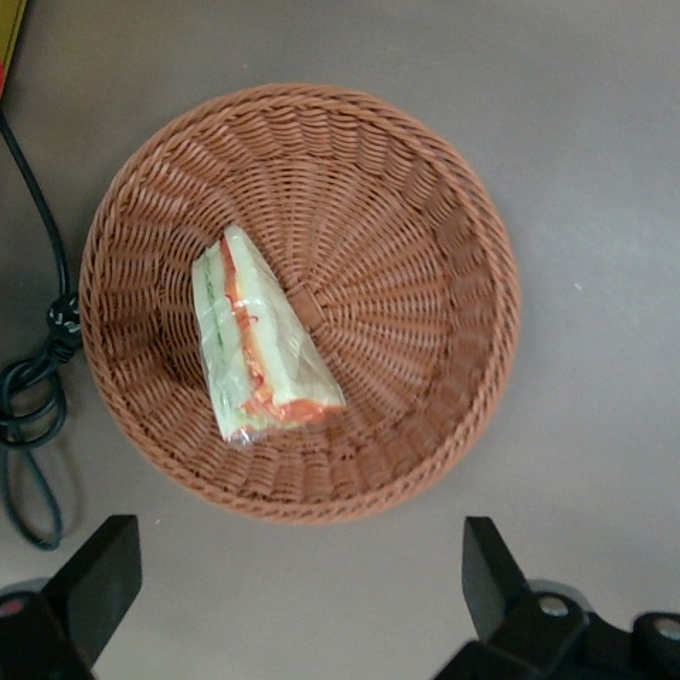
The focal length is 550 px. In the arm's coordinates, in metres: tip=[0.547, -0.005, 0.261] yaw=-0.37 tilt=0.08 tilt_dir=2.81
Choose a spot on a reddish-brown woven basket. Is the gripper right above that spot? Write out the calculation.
Reddish-brown woven basket: pixel (378, 233)
Where the gripper would land: (353, 362)
Error right in the picture ~ 0.019 m
Error up in the picture ~ 0.093 m
Picture right, in the arm's axes = (cos(yaw), sin(yaw)) = (cos(-0.37), sin(-0.37)) = (0.932, -0.362)
Picture up, in the arm's axes = (-sin(yaw), cos(yaw)) = (0.362, 0.932)
Move = error right * picture right + error up * picture up = 0.019 * (0.932, -0.362) + 0.093 * (0.362, 0.932) = (0.051, 0.080) m
Goal = tip + move = (0.547, -0.005) + (0.051, 0.080) = (0.598, 0.075) m
Length of the move = sqrt(0.051**2 + 0.080**2) = 0.095 m
Lined up (within 0.02 m)? 0.095 >= 0.02, so no
